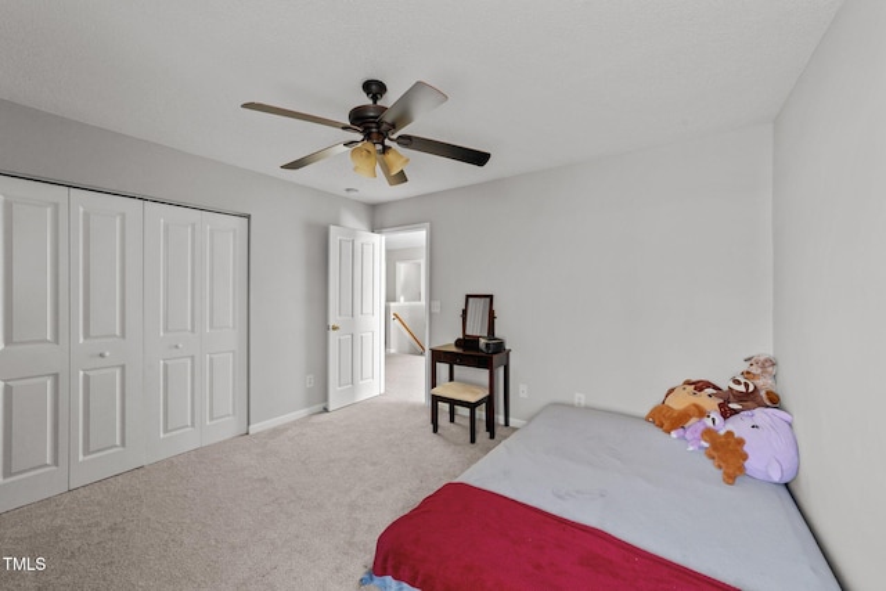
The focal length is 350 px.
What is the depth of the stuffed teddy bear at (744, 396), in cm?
212.3
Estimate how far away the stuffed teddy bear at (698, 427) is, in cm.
214.3
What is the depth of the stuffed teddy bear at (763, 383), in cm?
217.8
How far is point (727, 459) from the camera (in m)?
1.853
